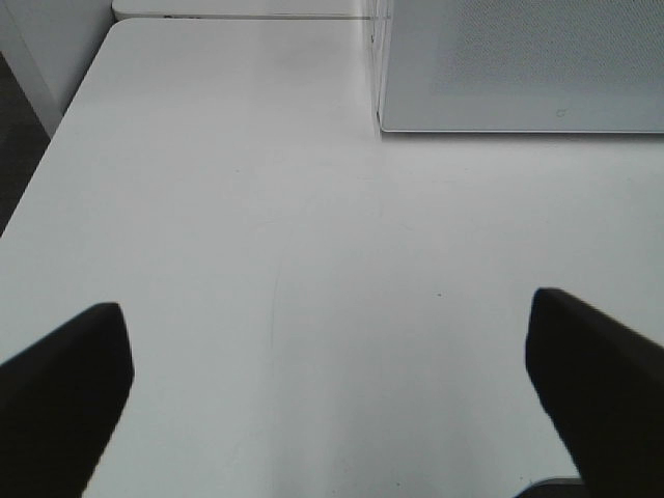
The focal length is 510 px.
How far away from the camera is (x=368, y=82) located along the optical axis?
618mm

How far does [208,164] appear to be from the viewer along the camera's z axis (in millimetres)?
527

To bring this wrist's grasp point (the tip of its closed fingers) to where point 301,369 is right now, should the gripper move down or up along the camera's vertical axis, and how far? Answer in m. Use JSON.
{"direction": "down", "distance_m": 0.075}

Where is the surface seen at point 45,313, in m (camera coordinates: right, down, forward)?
(-0.228, 0.070, 0.415)

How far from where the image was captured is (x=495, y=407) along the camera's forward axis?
0.365m

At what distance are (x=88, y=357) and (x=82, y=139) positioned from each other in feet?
1.694

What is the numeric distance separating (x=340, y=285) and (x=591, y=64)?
0.306 metres

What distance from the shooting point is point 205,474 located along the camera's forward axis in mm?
337

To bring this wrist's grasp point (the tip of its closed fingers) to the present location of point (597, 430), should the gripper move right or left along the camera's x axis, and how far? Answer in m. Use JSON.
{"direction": "right", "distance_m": 0.051}

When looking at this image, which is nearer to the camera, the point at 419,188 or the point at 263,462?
the point at 263,462

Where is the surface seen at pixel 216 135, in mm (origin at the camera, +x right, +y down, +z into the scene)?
(-124, -99, 558)

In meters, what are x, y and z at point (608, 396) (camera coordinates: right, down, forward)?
(0.051, 0.031, 0.094)

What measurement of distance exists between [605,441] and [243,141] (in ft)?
1.621

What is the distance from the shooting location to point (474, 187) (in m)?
0.504

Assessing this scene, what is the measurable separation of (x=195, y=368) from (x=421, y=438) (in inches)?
6.71

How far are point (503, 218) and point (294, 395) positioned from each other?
25.2 centimetres

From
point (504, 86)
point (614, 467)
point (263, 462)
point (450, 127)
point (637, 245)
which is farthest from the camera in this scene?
point (450, 127)

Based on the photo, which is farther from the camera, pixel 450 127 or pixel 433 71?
pixel 450 127

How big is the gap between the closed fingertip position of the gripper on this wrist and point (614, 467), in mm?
60

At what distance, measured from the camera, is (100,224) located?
1.560 ft

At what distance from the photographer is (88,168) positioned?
0.524 meters

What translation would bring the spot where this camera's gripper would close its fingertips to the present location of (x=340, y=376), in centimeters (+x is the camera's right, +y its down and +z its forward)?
(0.8, 7.9, 25.9)

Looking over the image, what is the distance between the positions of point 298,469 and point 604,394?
284 mm

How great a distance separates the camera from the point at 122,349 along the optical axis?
0.117 m

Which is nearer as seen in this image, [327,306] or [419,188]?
[327,306]

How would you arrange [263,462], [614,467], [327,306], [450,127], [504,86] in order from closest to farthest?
[614,467]
[263,462]
[327,306]
[504,86]
[450,127]

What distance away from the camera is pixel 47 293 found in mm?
427
